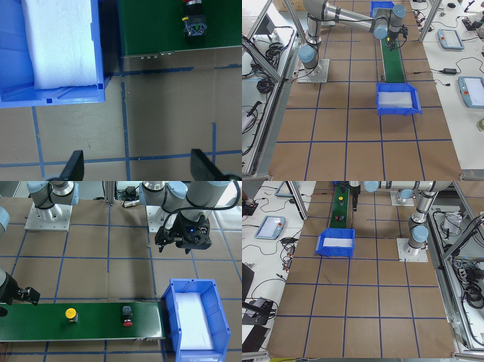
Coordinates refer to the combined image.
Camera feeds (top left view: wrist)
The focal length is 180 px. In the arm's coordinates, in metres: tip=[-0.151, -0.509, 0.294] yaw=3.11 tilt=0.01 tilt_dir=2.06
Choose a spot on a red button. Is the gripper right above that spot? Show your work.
Red button: pixel (193, 22)
Where the gripper would land: (127, 98)
Error right in the picture ≈ 0.130 m
Error up in the picture ≈ 0.165 m
Picture right, in the arm's axes = (cos(yaw), sin(yaw)) = (cos(3.11), sin(3.11)) = (-1.000, 0.032)
Picture up, in the arm's axes = (-sin(yaw), cos(yaw)) = (-0.032, -1.000)
Move = error right × picture right + error up × picture up = 0.130 × (-1.000, 0.032) + 0.165 × (-0.032, -1.000) = (-0.135, -0.161) m
New position = tip + move = (-0.151, -0.509) + (-0.135, -0.161) = (-0.286, -0.670) m
Distance to move = √((-0.135)² + (-0.161)²) = 0.210 m
Lined up (within 0.02 m)? 0.210 ≥ 0.02, so no
